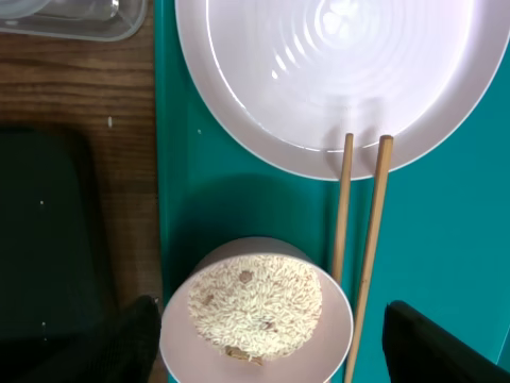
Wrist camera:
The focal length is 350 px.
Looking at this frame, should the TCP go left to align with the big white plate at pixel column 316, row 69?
no
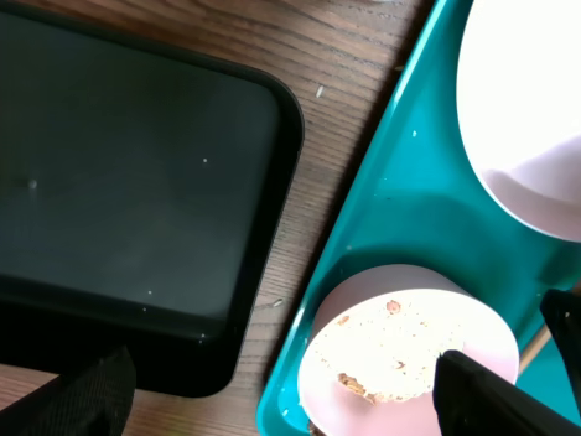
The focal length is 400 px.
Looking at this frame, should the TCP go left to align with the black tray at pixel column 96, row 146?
yes
